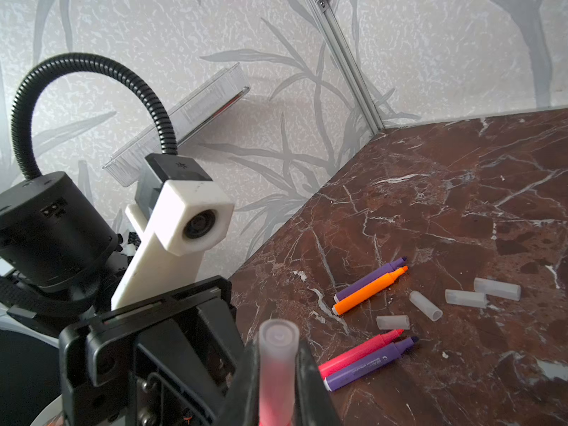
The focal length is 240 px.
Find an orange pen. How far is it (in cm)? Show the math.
Position in the image: (388, 278)
Edges: (333, 311), (407, 268)
Size in pixels = sqrt((407 - 333)**2 + (311 - 268)**2) = 86 px
True size ~ 12.3 cm
Distance = focal length * true size / size in pixels = 240 * 12.3 / 86 = 34.3 cm
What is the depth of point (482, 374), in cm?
22.7
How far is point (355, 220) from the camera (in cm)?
50.8
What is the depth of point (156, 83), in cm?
58.2
